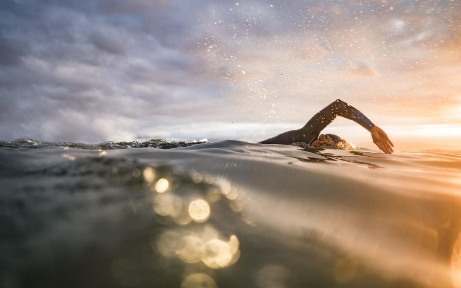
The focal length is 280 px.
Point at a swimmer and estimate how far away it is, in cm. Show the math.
Position in the image: (324, 121)
Opposite edges: (258, 142), (380, 128)
Apparent size = √((380 − 258)² + (142 − 128)²) = 123 px
Physical size ≈ 75.0 cm
Depth = focal length × physical size ÷ apparent size = 280 × 75.0 ÷ 123 = 170.7 cm
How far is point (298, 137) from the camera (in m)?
1.76
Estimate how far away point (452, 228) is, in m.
0.57
